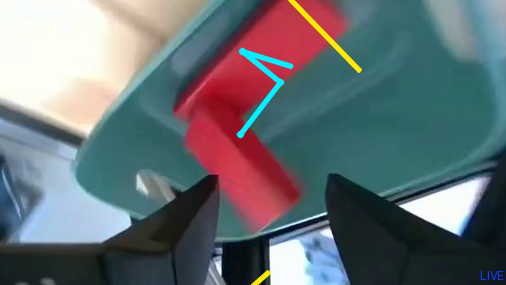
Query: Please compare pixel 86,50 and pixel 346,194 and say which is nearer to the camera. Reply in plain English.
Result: Looks like pixel 346,194.
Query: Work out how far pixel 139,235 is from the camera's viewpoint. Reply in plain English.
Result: Depth: 60 mm.
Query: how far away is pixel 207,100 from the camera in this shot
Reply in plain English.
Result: Depth: 132 mm.
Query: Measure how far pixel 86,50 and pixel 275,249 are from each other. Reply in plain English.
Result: Estimated: 197 mm.
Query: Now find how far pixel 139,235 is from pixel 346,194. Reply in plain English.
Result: Roughly 60 mm in a straight line.
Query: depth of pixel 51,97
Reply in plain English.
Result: Looks like 171 mm.
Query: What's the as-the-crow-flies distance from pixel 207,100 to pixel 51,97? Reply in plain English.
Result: About 110 mm.
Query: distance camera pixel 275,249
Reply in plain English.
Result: Looks like 239 mm.
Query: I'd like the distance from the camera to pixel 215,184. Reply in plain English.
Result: The camera is 97 mm from pixel 215,184.
